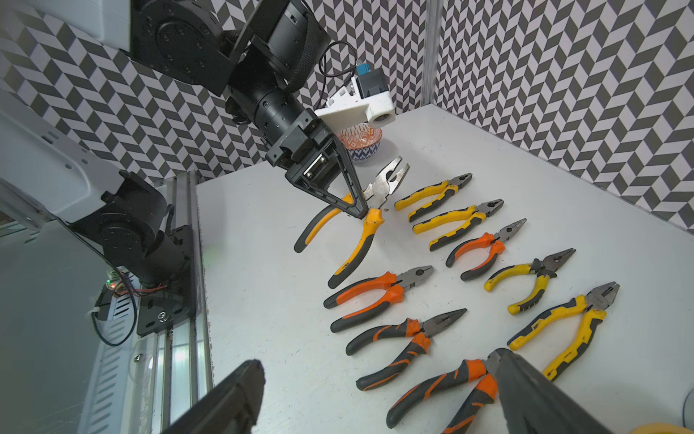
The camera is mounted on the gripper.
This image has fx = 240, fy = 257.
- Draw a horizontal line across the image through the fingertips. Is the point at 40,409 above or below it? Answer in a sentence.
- In the image, the point at 40,409 is below the fingertips.
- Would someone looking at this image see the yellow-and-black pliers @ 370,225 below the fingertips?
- No.
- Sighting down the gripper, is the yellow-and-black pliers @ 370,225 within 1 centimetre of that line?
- No.
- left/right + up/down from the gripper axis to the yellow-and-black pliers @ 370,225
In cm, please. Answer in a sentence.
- Shift 0.6 centimetres to the right and 2.4 centimetres down.
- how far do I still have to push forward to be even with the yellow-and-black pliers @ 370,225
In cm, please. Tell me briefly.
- About 16.3 centimetres.
